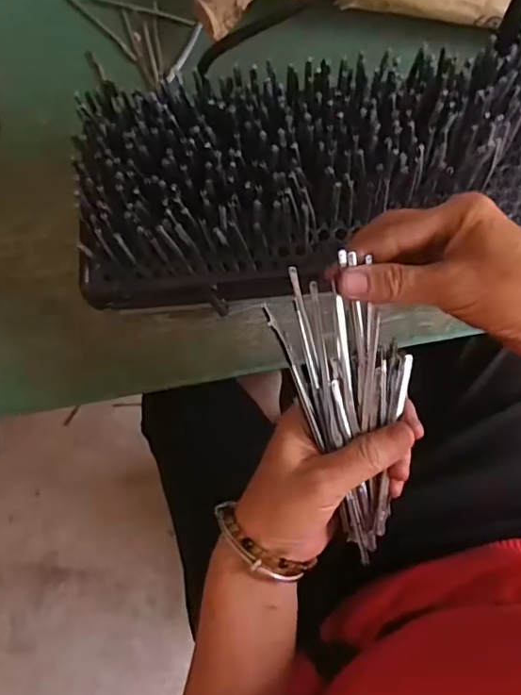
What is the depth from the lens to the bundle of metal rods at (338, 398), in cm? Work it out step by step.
Edges: (289, 268), (385, 530)
Real span across the line of sight ≈ 15.9 cm
Span in the image = sqrt((385 - 289)^2 + (530 - 268)^2) = 279 px
Focal length ≈ 560 px
Distance = focal length * real span / span in the image = 560 * 15.9 / 279 = 31.9 cm
